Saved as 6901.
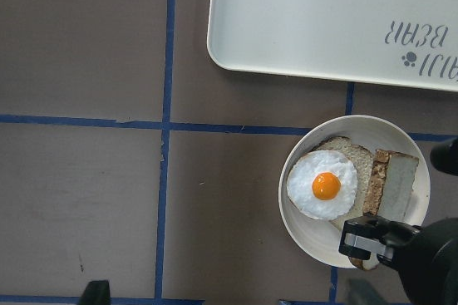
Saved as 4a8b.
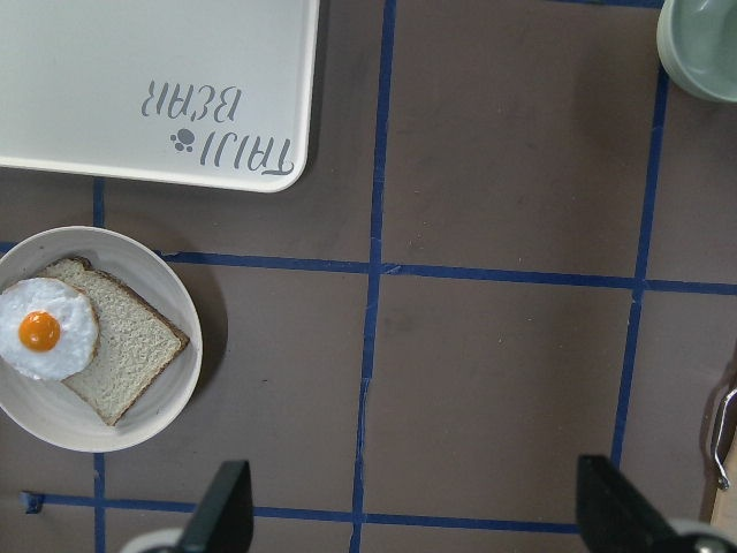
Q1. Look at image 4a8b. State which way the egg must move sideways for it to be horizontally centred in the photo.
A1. right

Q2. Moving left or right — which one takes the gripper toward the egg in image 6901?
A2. right

